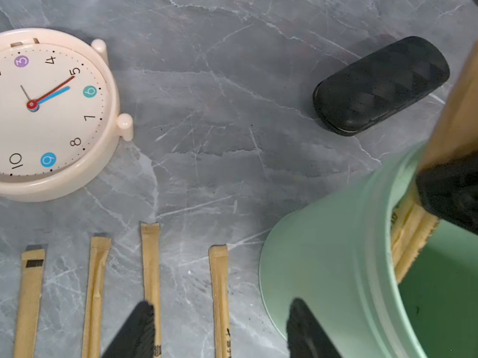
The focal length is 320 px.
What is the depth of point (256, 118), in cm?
30.2
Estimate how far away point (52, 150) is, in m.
0.229
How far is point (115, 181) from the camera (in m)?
0.257
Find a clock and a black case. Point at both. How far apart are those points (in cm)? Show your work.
Clock: at (28, 123), depth ≈ 23.4 cm
Black case: at (400, 73), depth ≈ 30.8 cm
Gap in the image plane ≈ 31.7 cm
Depth gap = 30.8 - 23.4 = 7.4 cm
Straight-line distance = √(gap in the image plane² + depth gap²) = √(31.7² + 7.4²) = 32.6 cm
